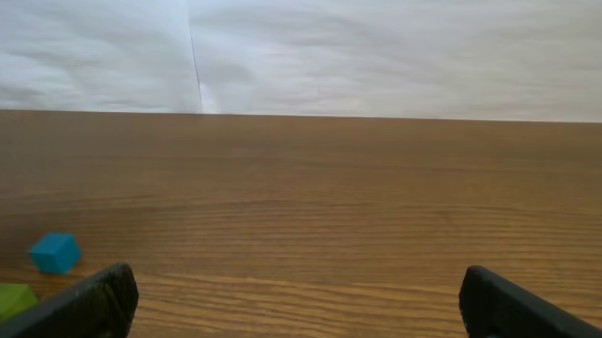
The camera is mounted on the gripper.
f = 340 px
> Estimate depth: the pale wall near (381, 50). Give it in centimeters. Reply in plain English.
The camera sees the pale wall near (381, 50) at a depth of 56.7 cm.
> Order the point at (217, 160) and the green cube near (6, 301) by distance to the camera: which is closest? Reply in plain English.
Between the green cube near (6, 301) and the point at (217, 160), the nearer to the camera turns out to be the green cube near (6, 301).
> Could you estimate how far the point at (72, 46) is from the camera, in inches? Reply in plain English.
The z-distance from the camera to the point at (72, 46) is 23.7 in.
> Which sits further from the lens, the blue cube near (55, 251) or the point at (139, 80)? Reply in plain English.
Of the point at (139, 80) and the blue cube near (55, 251), the one with the larger depth is the point at (139, 80).
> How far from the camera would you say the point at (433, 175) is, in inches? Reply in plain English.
In camera coordinates, the point at (433, 175) has a depth of 18.4 in.
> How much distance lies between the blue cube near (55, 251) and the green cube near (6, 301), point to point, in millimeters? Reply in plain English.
As the crow flies, the blue cube near (55, 251) to the green cube near (6, 301) is 57 mm.
